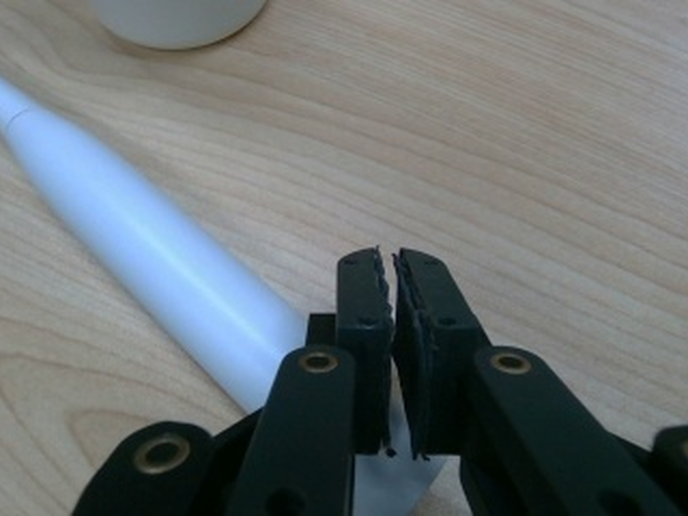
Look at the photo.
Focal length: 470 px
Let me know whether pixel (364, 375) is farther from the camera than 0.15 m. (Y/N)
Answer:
N
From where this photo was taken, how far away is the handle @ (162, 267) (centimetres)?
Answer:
roughly 12.2 cm
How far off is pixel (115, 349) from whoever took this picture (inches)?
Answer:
roughly 5.0 in
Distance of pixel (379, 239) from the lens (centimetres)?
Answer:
roughly 14.0 cm
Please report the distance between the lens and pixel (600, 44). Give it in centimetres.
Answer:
roughly 17.5 cm
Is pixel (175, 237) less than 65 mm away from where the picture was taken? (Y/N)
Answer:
N
